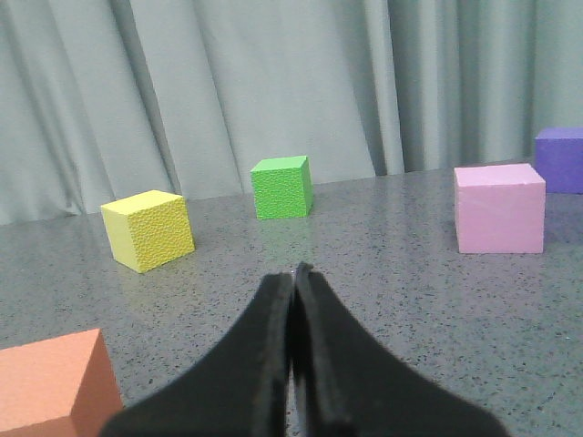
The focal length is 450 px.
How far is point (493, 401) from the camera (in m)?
0.220
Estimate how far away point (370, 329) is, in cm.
29.0
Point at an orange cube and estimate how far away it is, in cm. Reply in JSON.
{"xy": [59, 391], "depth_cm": 17.4}
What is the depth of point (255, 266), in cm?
40.5
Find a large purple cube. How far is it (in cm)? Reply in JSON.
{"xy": [559, 145], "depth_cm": 47.0}
